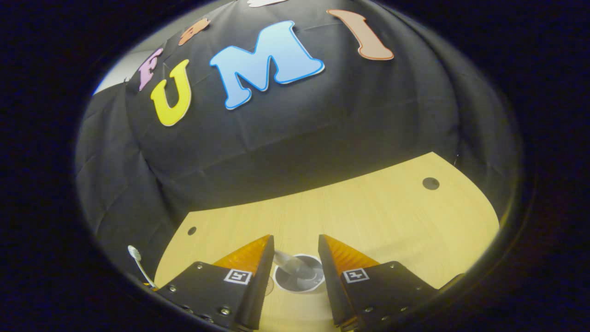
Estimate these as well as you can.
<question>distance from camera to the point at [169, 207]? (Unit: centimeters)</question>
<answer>62.9cm</answer>
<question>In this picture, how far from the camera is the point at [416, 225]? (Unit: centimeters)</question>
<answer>22.9cm</answer>
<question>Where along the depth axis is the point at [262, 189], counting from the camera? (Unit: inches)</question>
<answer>21.9in</answer>
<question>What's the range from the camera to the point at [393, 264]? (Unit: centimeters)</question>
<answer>6.7cm</answer>
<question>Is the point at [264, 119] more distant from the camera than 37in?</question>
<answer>no</answer>
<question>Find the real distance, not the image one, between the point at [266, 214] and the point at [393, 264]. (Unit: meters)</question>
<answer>0.389m</answer>
